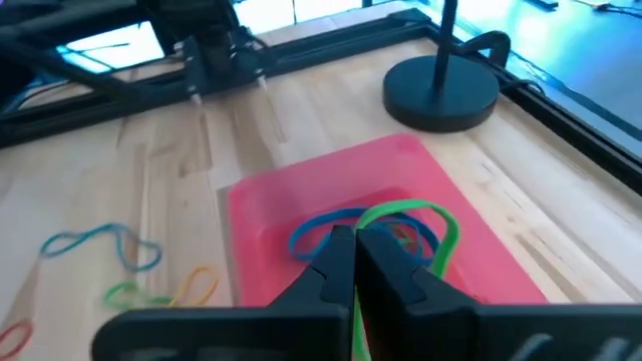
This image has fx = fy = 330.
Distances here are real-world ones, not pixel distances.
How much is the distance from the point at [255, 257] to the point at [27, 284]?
Approx. 22.8 cm.

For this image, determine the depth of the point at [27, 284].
Approx. 31.8 cm.

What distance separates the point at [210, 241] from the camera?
Approx. 33.3 cm.

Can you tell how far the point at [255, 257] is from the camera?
Approx. 31.5 cm.

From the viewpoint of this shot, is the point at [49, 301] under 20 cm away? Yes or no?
No.

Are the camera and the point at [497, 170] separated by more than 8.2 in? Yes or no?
Yes.

